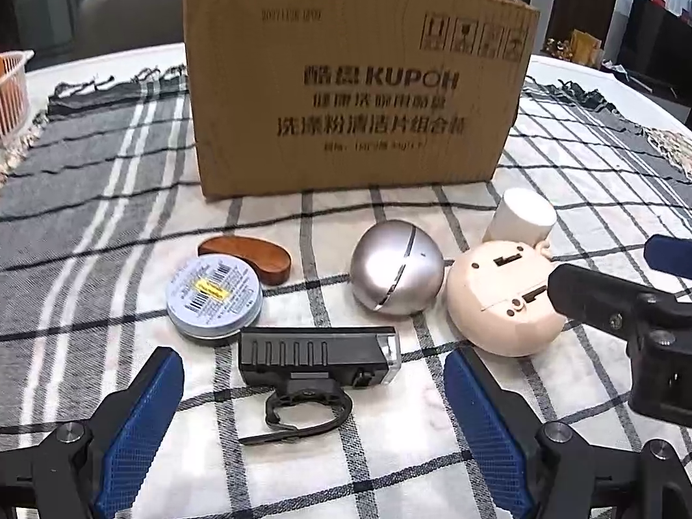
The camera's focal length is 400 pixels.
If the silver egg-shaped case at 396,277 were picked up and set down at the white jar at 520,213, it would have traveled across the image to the right.
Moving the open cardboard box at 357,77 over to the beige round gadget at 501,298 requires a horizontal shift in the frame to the right.
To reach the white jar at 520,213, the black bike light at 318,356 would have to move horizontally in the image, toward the right.
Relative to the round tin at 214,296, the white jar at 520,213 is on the right in the image.
